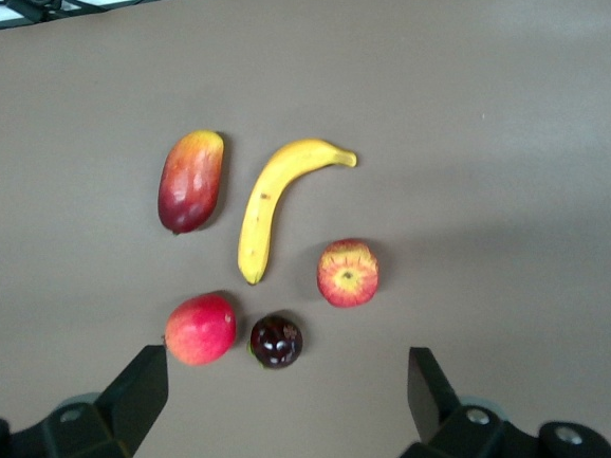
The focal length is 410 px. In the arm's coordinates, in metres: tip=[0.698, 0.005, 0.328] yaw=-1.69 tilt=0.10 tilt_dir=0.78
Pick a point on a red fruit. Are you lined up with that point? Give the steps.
Red fruit: at (200, 332)
Going straight down, the gripper lands at: (323, 264)
Gap right in the image ~ -0.134 m
Gap up in the image ~ -0.072 m
Image right, in the arm's axes = (cos(yaw), sin(yaw)) = (cos(-1.69), sin(-1.69)) = (-0.119, -0.993)
Image up, in the arm's axes = (-sin(yaw), cos(yaw)) = (0.993, -0.119)
Move = gap right * image right + gap up * image up = -0.134 * (-0.119, -0.993) + (-0.072) * (0.993, -0.119) = (-0.056, 0.142) m
Goal = tip + move = (0.698, 0.005) + (-0.056, 0.142) = (0.642, 0.147) m
Length of the move = sqrt((-0.056)**2 + 0.142**2) = 0.153 m
Lined up (within 0.02 m)? 0.153 >= 0.02, so no
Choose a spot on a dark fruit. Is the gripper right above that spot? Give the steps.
Dark fruit: at (275, 343)
Going straight down, the gripper lands at: (323, 264)
Gap right in the image ~ -0.055 m
Gap up in the image ~ -0.089 m
Image right, in the arm's axes = (cos(yaw), sin(yaw)) = (cos(-1.69), sin(-1.69)) = (-0.119, -0.993)
Image up, in the arm's axes = (-sin(yaw), cos(yaw)) = (0.993, -0.119)
Move = gap right * image right + gap up * image up = -0.055 * (-0.119, -0.993) + (-0.089) * (0.993, -0.119) = (-0.082, 0.065) m
Goal = tip + move = (0.698, 0.005) + (-0.082, 0.065) = (0.616, 0.070) m
Length of the move = sqrt((-0.082)**2 + 0.065**2) = 0.105 m
Lined up (within 0.02 m)? 0.105 >= 0.02, so no
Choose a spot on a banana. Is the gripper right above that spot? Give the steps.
Banana: at (299, 158)
Going straight down, the gripper lands at: (323, 264)
Gap right in the image ~ -0.025 m
Gap up in the image ~ 0.115 m
Image right, in the arm's axes = (cos(yaw), sin(yaw)) = (cos(-1.69), sin(-1.69)) = (-0.119, -0.993)
Image up, in the arm's axes = (-sin(yaw), cos(yaw)) = (0.993, -0.119)
Move = gap right * image right + gap up * image up = -0.025 * (-0.119, -0.993) + 0.115 * (0.993, -0.119) = (0.117, 0.011) m
Goal = tip + move = (0.698, 0.005) + (0.117, 0.011) = (0.815, 0.016) m
Length of the move = sqrt(0.117**2 + 0.011**2) = 0.118 m
Lined up (within 0.02 m)? 0.118 >= 0.02, so no
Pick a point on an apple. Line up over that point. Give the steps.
Apple: at (348, 266)
Going straight down, the gripper lands at: (323, 264)
Gap right in the image ~ 0.026 m
Gap up in the image ~ -0.002 m
Image right, in the arm's axes = (cos(yaw), sin(yaw)) = (cos(-1.69), sin(-1.69)) = (-0.119, -0.993)
Image up, in the arm's axes = (-sin(yaw), cos(yaw)) = (0.993, -0.119)
Move = gap right * image right + gap up * image up = 0.026 * (-0.119, -0.993) + (-0.002) * (0.993, -0.119) = (-0.005, -0.026) m
Goal = tip + move = (0.698, 0.005) + (-0.005, -0.026) = (0.693, -0.021) m
Length of the move = sqrt((-0.005)**2 + (-0.026)**2) = 0.026 m
Lined up before moving (within 0.02 m)? 0.026 >= 0.02, so no
